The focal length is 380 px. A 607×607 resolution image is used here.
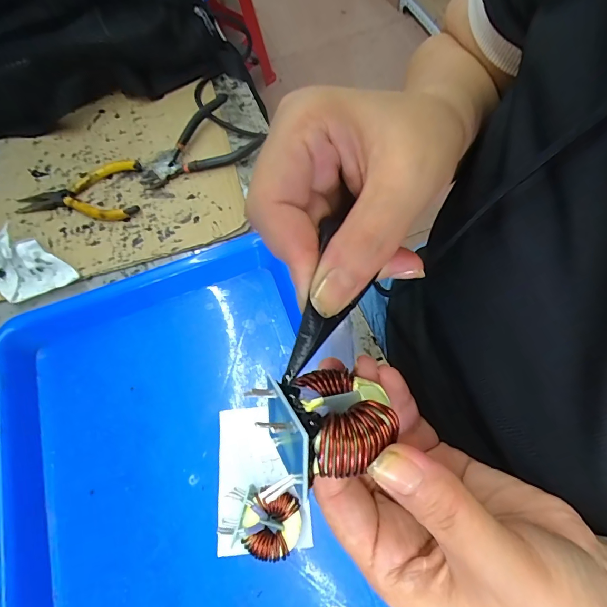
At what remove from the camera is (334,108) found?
13.7 cm

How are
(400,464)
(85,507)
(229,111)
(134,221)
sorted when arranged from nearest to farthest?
(400,464), (85,507), (134,221), (229,111)

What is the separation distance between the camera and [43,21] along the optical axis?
388mm

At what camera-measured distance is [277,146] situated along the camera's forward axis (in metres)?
0.13

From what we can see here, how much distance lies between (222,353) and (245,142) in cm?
22.9

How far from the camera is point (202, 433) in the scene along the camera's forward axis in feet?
0.94

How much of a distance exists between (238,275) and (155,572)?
0.23 m

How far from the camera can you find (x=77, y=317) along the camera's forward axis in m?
0.31

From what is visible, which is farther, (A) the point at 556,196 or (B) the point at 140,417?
(B) the point at 140,417

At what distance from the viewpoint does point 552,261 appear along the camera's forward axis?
0.571 feet

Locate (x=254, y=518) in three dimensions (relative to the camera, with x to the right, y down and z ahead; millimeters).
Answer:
(-31, 137, 241)

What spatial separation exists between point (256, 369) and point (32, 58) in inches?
15.82

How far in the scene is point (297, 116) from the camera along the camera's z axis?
13.5 cm

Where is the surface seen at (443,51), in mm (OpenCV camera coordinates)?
(101, -181, 271)

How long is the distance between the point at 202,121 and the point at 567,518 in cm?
43.7

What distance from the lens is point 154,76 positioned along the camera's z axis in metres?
0.44

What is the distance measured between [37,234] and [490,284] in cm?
40.8

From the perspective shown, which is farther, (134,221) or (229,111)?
(229,111)

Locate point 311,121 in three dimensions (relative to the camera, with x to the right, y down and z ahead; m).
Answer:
(0.003, -0.065, 0.134)

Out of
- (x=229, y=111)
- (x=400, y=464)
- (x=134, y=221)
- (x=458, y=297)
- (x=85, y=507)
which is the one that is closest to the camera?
(x=400, y=464)

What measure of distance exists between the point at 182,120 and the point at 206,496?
1.256ft

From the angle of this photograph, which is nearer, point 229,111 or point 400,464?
point 400,464

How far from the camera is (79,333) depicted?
0.32 m
